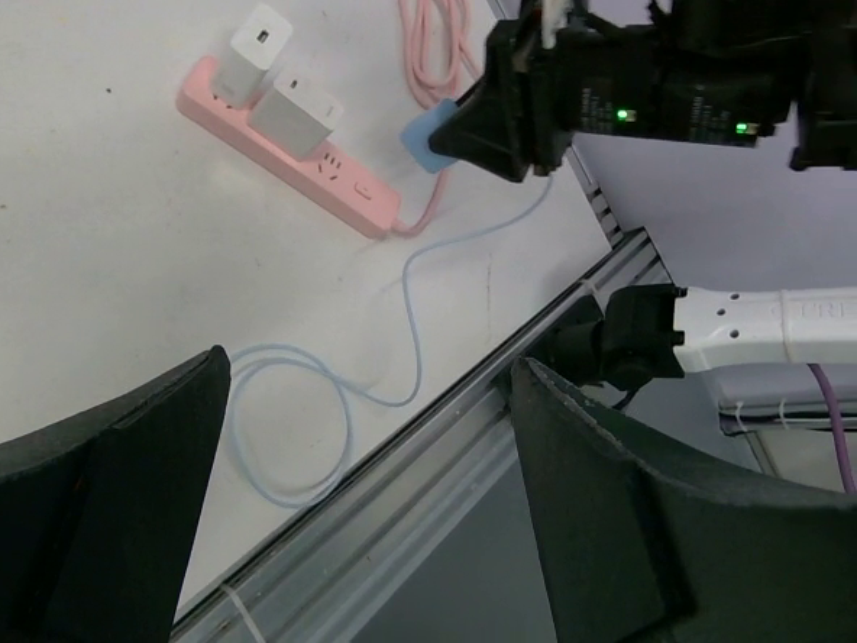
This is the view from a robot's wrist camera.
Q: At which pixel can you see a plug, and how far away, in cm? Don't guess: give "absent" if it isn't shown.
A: <420, 138>, 41.3 cm
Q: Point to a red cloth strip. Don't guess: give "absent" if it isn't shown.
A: absent
